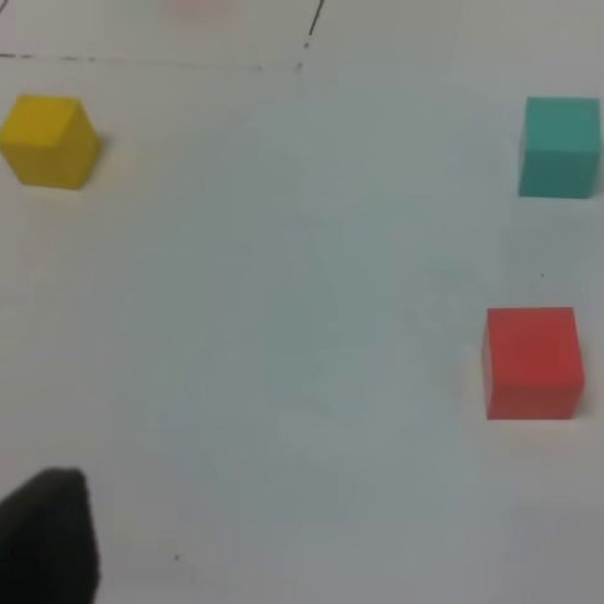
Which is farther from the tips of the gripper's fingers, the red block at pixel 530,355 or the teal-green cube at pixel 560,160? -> teal-green cube
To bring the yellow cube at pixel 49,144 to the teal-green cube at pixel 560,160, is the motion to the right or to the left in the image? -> right
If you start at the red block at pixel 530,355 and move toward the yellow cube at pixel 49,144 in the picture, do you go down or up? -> up
